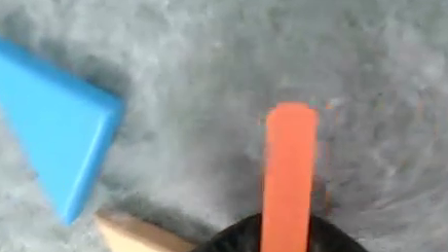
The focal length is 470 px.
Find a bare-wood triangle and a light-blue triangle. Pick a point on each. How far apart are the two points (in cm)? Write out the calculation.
Bare-wood triangle: pixel (139, 246), depth ≈ 11.6 cm
Light-blue triangle: pixel (51, 132), depth ≈ 10.5 cm
Difference across the image ≈ 3.2 cm
Depth difference = 11.6 − 10.5 = 1.1 cm
Total distance = √(difference across the image² + depth difference²) = √(3.2² + 1.1²) = 3.4 cm
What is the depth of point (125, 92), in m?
0.111
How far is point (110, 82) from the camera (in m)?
0.110
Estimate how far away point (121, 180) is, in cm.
11.9
